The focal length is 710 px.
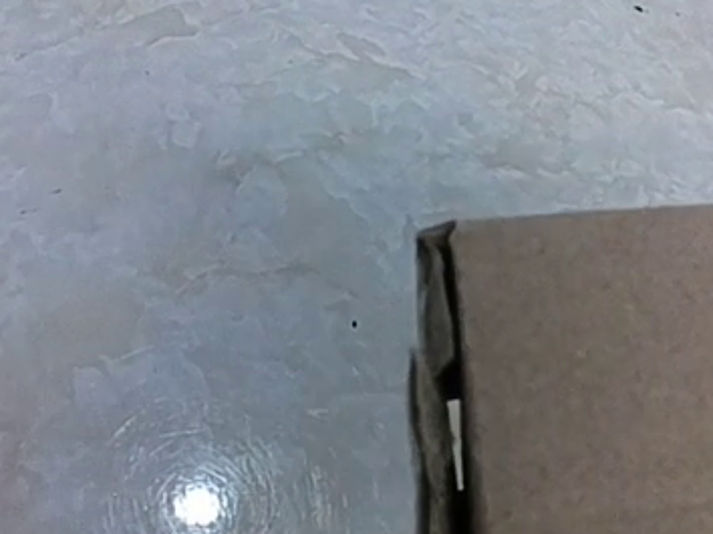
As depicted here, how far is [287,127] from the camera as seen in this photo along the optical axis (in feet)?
1.146

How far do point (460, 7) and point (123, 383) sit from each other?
29.7 centimetres

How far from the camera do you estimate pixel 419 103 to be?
373 mm

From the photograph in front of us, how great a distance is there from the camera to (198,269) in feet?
1.000

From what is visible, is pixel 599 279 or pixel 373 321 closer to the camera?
pixel 599 279

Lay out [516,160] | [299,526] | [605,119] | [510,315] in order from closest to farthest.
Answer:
[510,315]
[299,526]
[516,160]
[605,119]

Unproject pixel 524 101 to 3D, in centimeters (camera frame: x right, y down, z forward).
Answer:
(9.4, -9.4, 38.8)

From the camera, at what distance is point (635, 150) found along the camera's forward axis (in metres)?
0.388

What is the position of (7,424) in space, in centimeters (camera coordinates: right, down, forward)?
(-14.1, 6.1, 25.8)

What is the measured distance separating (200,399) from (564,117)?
25.3cm

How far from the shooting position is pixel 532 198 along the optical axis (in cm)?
35.5

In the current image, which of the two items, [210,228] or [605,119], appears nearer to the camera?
[210,228]

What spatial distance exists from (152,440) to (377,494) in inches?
3.58

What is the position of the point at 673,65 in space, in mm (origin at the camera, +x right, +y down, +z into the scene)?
(212, -139, 436)

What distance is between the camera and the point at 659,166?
0.385 m

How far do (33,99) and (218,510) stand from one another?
0.221 m

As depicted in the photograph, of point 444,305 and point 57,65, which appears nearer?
point 444,305

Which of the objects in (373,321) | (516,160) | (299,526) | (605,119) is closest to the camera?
(299,526)

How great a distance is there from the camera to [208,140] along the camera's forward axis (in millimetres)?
338

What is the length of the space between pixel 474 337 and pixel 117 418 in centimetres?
24.0

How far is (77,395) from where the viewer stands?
269 millimetres

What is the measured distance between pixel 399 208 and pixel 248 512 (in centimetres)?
15.7

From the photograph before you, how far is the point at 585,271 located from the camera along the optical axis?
2.41 inches
